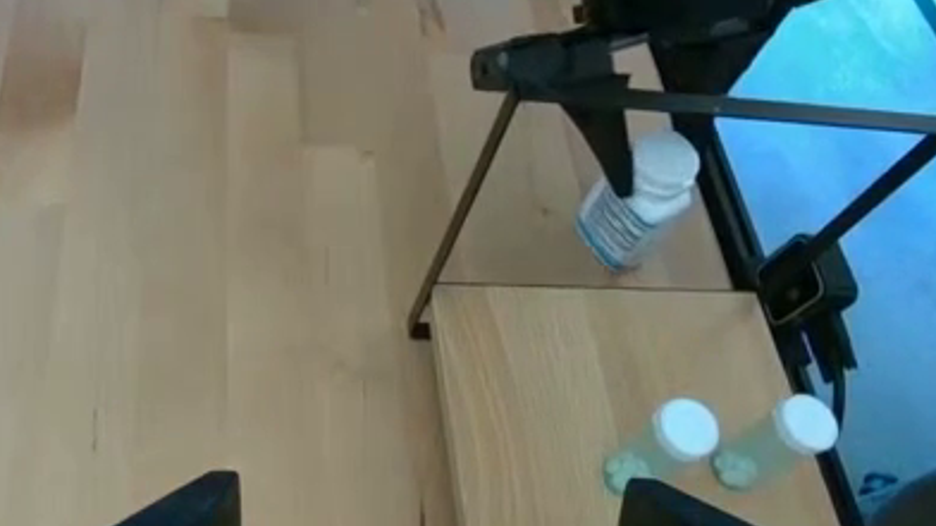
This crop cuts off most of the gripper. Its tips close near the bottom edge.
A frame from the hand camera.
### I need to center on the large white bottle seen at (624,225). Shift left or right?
Right

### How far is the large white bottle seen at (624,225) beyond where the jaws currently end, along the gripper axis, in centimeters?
Roughly 37.7 centimeters

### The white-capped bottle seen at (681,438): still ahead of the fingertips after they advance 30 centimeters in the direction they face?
No

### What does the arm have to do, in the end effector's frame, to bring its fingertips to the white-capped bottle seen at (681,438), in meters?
0.122 meters right; 0.078 meters down; 0.198 meters forward

